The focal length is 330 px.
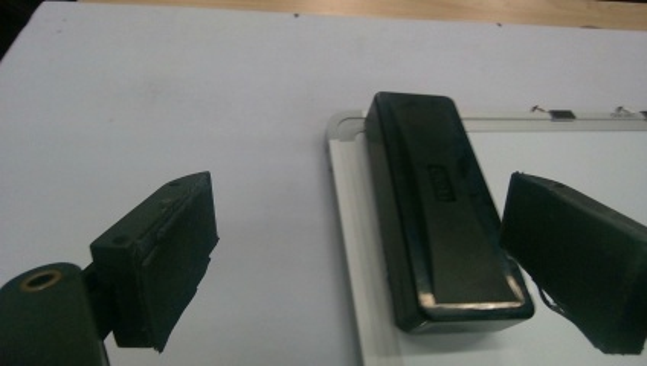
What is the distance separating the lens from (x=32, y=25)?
24.4cm

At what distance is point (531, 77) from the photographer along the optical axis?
0.284 m

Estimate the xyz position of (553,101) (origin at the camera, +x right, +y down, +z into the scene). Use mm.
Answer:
(187, -67, 268)

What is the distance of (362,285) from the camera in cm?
15.5

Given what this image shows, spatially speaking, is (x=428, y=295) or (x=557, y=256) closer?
(x=557, y=256)

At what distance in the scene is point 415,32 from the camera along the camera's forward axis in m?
0.302

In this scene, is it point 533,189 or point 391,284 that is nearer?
point 533,189

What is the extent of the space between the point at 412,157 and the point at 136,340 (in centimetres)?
13.8

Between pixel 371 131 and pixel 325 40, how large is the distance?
12.7 centimetres

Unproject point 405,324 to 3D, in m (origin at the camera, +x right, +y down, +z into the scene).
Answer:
(0.035, 0.060, 0.141)

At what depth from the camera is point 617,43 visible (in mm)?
335

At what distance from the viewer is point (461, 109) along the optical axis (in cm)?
24.9

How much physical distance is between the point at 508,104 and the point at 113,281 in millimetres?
282

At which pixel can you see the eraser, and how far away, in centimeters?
[438, 206], 15.2 centimeters

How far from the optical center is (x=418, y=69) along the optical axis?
271 mm

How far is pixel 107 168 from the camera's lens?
18.5 cm

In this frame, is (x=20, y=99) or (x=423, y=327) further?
(x=20, y=99)
